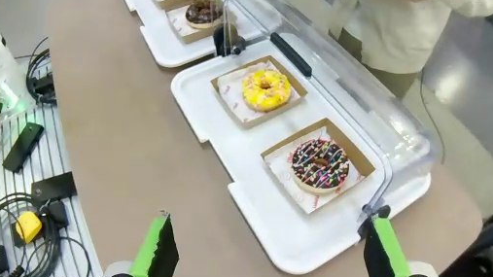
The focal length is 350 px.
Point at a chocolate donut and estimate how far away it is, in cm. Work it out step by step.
Location: (319, 162)
Edges: (292, 166), (348, 166)
Apparent span = 348 - 292 = 56 px
Physical span ≈ 9.2 cm
Depth = focal length × physical span / apparent span = 350 × 9.2 / 56 = 57.5 cm
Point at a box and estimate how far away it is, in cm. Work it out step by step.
Location: (271, 114)
Edges: (224, 106), (291, 75)
Apparent span = √((291 - 224)² + (106 - 75)²) = 74 px
Physical span ≈ 14.5 cm
Depth = focal length × physical span / apparent span = 350 × 14.5 / 74 = 68.6 cm
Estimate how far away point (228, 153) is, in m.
0.609
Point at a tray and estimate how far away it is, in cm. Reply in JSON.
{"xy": [299, 241], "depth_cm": 50.8}
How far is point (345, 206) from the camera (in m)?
0.538
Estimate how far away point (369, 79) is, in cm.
46.4
